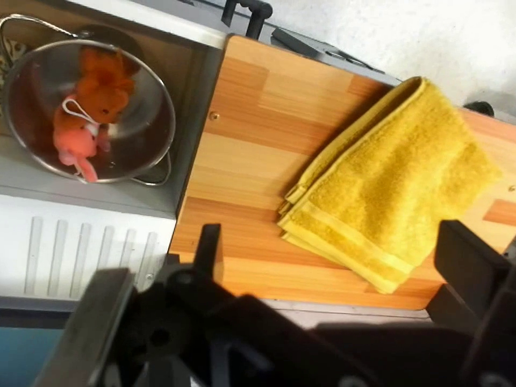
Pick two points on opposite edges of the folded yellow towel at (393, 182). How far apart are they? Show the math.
Real size ≈ 17.9 cm
Edge pixels: (325, 258), (457, 112)
Apparent size = √((457 - 325)² + (258 - 112)²) = 197 px
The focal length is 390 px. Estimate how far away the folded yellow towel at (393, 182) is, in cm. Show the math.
Distance = focal length · real size / apparent size = 390 · 17.9 / 197 = 35.4 cm
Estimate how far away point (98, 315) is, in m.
0.09
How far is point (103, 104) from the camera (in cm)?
33.5
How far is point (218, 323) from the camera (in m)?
0.09
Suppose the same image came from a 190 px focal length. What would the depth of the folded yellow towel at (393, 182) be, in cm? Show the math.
Distance = focal length · real size / apparent size = 190 · 17.9 / 197 = 17.3 cm
